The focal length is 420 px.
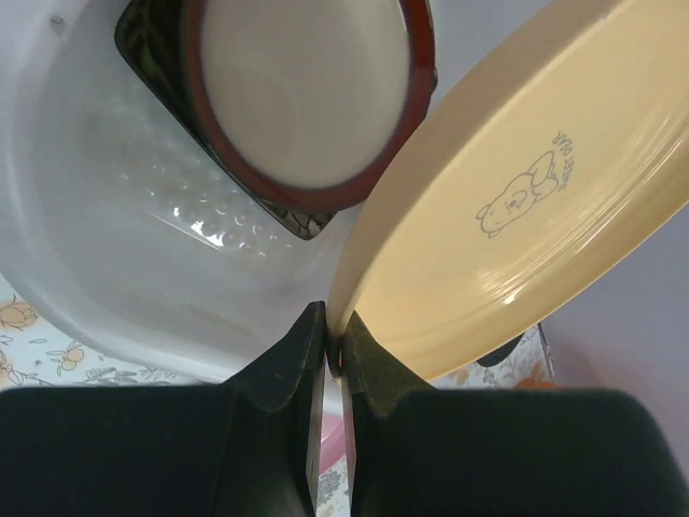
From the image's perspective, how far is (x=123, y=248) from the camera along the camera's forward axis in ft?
0.914

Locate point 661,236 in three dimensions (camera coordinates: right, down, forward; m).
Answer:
(0.347, -0.028, 0.445)

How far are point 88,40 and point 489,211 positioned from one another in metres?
0.234

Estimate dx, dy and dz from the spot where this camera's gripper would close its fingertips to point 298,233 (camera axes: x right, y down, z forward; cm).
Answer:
(-2.7, -4.0, 17.5)

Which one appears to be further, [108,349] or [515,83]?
[108,349]

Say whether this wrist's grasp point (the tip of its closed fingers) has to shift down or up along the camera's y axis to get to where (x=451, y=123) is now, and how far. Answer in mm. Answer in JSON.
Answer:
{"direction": "up", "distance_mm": 49}

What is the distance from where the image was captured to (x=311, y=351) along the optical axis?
0.331ft

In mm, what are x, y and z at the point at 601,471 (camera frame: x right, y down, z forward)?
(19, 15, 30)

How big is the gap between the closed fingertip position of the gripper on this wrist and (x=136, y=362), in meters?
0.077

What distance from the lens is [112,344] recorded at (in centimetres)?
14.8

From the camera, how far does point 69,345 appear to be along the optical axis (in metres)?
0.277

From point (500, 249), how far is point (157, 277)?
22.8cm

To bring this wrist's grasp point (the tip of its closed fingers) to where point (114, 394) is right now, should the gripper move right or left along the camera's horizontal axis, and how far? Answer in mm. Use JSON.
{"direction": "left", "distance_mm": 17}

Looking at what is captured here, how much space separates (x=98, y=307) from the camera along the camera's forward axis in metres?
0.142

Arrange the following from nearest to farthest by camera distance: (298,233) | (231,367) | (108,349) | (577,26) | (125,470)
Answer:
(125,470) < (577,26) < (108,349) < (231,367) < (298,233)

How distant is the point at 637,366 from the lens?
64.6cm

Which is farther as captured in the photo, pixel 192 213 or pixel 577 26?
pixel 192 213

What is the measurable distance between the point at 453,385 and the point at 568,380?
1.282 feet

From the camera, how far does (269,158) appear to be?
291 mm

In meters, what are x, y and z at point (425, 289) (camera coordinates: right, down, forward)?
(0.040, 0.012, 0.186)

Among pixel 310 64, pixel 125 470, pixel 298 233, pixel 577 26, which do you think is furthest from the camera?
pixel 298 233

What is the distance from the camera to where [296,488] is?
7.3 centimetres

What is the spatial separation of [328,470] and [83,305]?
0.428m

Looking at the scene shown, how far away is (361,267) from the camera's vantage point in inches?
4.30

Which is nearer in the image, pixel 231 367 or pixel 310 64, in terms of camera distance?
pixel 231 367

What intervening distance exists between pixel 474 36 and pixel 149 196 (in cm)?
27.5

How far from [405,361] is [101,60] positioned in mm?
238
